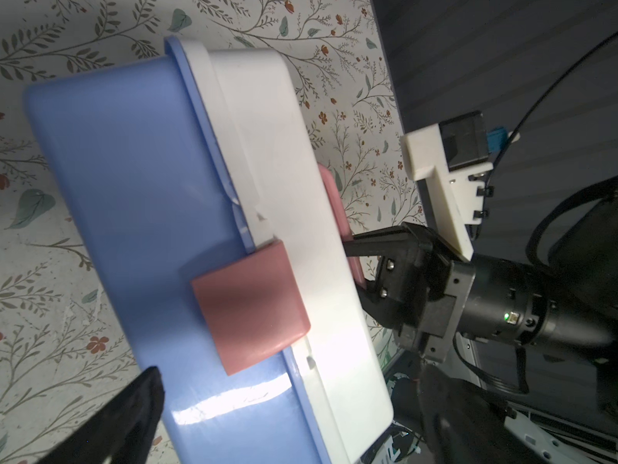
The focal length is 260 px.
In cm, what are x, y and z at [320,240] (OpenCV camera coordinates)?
(0.6, 0.4, 14.3)

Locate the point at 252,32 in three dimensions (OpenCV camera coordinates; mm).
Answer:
(-74, -240, 330)

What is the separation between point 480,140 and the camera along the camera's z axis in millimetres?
173

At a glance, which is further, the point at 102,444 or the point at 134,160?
the point at 134,160

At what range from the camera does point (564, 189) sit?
0.460 meters

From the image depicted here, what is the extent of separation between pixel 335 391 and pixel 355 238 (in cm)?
11.1

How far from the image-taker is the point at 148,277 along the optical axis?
0.103 metres

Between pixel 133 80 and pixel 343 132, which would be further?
pixel 343 132

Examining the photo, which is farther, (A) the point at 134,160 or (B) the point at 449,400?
(A) the point at 134,160

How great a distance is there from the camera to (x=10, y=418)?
0.173 metres

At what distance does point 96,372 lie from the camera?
20.5 cm

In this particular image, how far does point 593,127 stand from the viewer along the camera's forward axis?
416mm

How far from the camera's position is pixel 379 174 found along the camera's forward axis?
1.555ft

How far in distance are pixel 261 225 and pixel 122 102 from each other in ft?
0.244

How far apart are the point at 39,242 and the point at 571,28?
2.227 ft

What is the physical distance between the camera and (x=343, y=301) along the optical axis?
0.147 meters

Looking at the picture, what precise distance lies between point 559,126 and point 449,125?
0.411m

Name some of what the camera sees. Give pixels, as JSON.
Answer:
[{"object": "pink latch", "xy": [252, 309]}]
